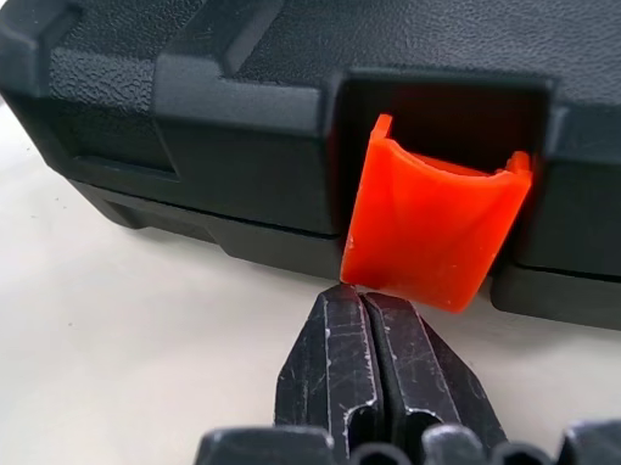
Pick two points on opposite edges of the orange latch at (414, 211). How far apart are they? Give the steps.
True span ≈ 2.6 cm
Edges: (355, 196), (507, 237)
Span in the image = √((507 − 355)² + (237 − 196)²) = 157 px
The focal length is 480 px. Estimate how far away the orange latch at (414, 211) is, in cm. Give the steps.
Distance from the camera = focal length × true span ÷ span in the image = 480 × 2.6 ÷ 157 = 7.9 cm
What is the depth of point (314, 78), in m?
0.083
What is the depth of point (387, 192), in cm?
7.9
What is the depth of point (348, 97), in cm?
8.5
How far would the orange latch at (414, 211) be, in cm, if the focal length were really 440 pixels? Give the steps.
Distance from the camera = focal length × true span ÷ span in the image = 440 × 2.6 ÷ 157 = 7.3 cm
